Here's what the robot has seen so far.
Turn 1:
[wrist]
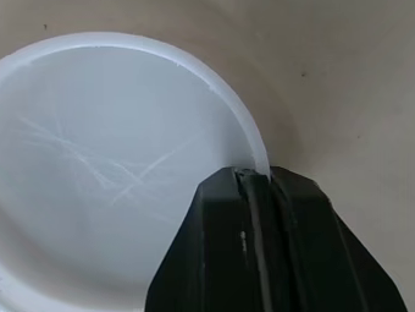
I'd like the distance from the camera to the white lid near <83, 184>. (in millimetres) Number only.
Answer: 102
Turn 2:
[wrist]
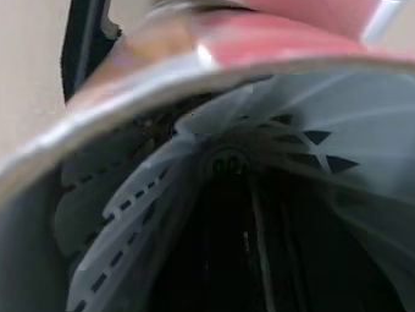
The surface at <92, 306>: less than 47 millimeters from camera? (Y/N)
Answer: N.
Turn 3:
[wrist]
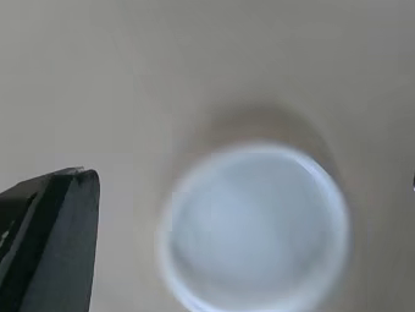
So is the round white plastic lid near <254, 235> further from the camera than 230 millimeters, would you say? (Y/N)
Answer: N.
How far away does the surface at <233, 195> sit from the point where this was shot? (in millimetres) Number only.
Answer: 153
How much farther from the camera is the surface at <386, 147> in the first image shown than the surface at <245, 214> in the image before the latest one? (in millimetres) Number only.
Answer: 31
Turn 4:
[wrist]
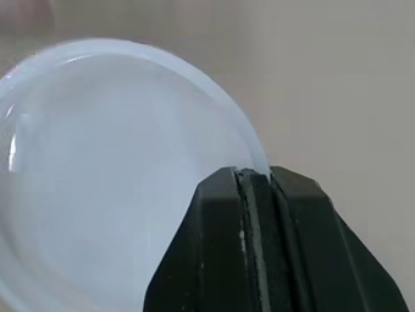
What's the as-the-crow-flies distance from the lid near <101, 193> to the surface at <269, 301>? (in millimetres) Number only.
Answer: 67
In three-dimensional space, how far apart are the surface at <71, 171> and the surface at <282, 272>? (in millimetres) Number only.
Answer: 69
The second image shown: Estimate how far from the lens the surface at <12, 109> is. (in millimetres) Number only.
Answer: 178
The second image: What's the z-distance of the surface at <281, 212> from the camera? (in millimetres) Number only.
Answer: 74
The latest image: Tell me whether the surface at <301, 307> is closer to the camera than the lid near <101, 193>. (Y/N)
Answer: Y.
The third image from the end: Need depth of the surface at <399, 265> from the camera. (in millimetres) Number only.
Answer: 86
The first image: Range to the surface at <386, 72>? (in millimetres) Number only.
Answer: 98
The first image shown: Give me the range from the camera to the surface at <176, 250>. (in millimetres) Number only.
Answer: 72
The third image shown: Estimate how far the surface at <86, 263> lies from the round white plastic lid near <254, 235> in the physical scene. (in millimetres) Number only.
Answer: 76
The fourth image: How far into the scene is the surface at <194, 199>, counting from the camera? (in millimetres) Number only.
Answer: 80
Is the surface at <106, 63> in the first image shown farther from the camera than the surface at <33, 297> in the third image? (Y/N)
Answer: Y.
